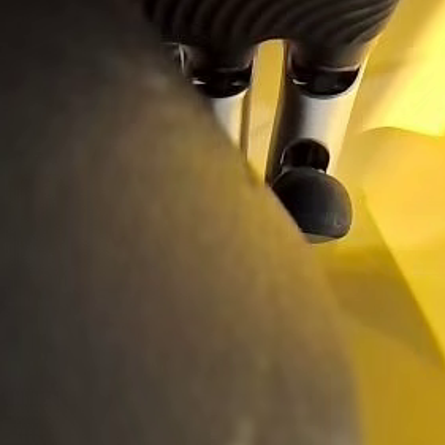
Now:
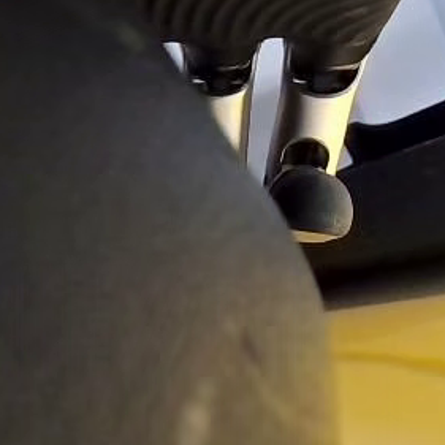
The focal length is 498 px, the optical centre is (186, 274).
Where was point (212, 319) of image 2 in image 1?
moved
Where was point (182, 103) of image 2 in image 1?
on the gripper
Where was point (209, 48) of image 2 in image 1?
on the gripper
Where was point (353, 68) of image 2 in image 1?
on the gripper
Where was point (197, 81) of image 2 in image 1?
on the gripper
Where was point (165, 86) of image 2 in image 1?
on the gripper
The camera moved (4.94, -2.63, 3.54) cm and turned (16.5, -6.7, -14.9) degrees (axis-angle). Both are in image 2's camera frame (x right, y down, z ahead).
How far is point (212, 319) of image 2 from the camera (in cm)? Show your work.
Same point in image 1: it moved, so can't triangulate
Estimated depth: about 6.4 cm
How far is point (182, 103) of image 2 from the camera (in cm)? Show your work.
Same point in image 1: it moves with the camera, so can't triangulate
Estimated depth: about 6.5 cm
